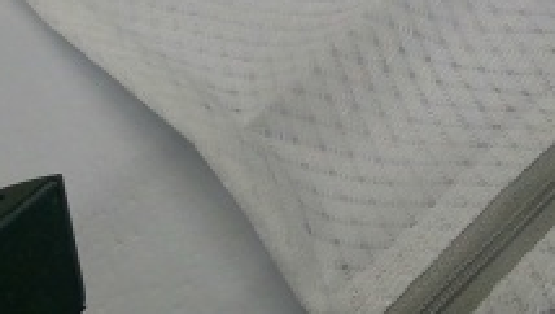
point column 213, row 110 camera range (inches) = 6.2
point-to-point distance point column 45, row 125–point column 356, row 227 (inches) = 3.7
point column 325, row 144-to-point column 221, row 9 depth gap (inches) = 1.2
